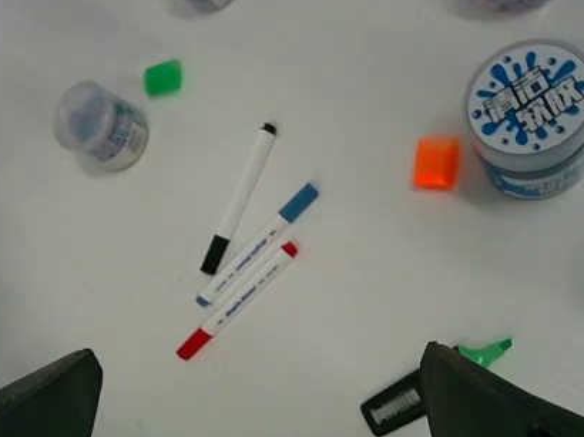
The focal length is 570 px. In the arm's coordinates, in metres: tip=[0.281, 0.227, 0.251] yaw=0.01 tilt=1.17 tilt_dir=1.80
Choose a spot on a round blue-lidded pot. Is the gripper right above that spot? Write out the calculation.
Round blue-lidded pot: pixel (530, 107)
Spot straight below the gripper: (440, 393)
Gap right in the picture ≈ 0.071 m
Gap up in the picture ≈ 0.134 m
Picture right, in the arm's axes = (cos(yaw), sin(yaw)) = (cos(0.01), sin(0.01)) = (1.000, 0.010)
Picture up, in the arm's axes = (-sin(yaw), cos(yaw)) = (-0.010, 1.000)
Move = gap right × picture right + gap up × picture up = 0.071 × (1.000, 0.010) + 0.134 × (-0.010, 1.000) = (0.070, 0.135) m
Target = tip + move = (0.281, 0.227) + (0.070, 0.135) = (0.351, 0.362) m
Length of the move = √(0.070² + 0.135²) = 0.152 m
Lined up (within 0.02 m)? 0.152 ≥ 0.02, so no
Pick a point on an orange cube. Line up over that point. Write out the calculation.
Orange cube: pixel (436, 171)
Spot straight below the gripper: (440, 393)
Gap right in the picture ≈ 0.012 m
Gap up in the picture ≈ 0.138 m
Picture right, in the arm's axes = (cos(yaw), sin(yaw)) = (cos(0.01), sin(0.01)) = (1.000, 0.010)
Picture up, in the arm's axes = (-sin(yaw), cos(yaw)) = (-0.010, 1.000)
Move = gap right × picture right + gap up × picture up = 0.012 × (1.000, 0.010) + 0.138 × (-0.010, 1.000) = (0.011, 0.138) m
Target = tip + move = (0.281, 0.227) + (0.011, 0.138) = (0.292, 0.365) m
Length of the move = √(0.011² + 0.138²) = 0.138 m
Lined up before the move (within 0.02 m)? 0.138 ≥ 0.02, so no
